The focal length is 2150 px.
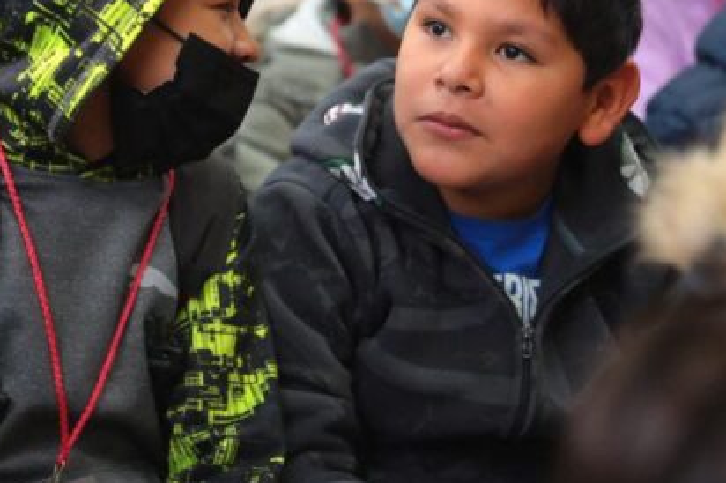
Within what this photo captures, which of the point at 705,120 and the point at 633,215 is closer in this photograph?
the point at 633,215

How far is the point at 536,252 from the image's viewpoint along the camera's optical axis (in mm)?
2383

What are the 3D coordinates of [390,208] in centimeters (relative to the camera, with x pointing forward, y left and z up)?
(235, -3, 4)

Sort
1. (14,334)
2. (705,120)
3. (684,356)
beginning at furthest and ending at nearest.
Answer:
(705,120) > (14,334) > (684,356)

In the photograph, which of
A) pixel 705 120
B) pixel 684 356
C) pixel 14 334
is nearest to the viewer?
pixel 684 356

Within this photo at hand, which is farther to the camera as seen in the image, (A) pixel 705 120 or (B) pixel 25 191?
(A) pixel 705 120

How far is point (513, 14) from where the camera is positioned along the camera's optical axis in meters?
2.32

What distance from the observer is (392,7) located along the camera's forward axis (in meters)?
3.30

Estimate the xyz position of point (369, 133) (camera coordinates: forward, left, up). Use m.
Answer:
(2.40, -0.01, 0.12)

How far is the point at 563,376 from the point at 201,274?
1.34 feet

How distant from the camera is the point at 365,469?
92.9 inches

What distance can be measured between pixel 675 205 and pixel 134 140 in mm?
965

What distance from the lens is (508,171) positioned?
233cm

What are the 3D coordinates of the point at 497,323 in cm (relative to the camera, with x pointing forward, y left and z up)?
(233, -14, -9)

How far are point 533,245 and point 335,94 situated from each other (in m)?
0.31

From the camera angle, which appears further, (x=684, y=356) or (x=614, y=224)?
(x=614, y=224)

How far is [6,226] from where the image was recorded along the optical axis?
2.14 metres

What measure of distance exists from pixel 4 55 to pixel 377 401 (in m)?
0.55

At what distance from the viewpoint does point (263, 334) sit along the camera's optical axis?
226 cm

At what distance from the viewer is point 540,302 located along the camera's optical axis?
233 cm

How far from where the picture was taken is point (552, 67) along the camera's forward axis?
7.64ft

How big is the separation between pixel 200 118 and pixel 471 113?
0.31m

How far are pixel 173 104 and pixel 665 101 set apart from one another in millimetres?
1459
